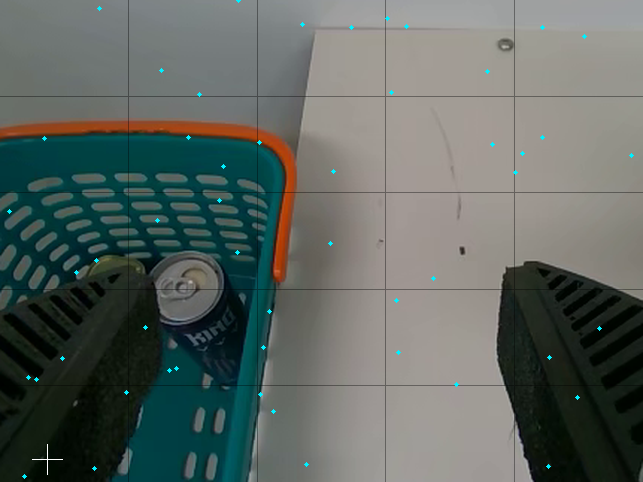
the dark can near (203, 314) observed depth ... 39.3 centimetres
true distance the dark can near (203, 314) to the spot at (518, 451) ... 21.6 centimetres
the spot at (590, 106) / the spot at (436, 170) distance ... 14.0 centimetres
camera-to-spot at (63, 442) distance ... 8.2 centimetres
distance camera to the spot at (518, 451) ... 33.8 centimetres
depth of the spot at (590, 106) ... 44.9 centimetres
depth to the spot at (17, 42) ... 57.6 centimetres
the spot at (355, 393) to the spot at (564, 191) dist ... 21.1 centimetres
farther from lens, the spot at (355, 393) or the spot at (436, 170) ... The spot at (436, 170)
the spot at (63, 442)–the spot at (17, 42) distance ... 59.8 centimetres
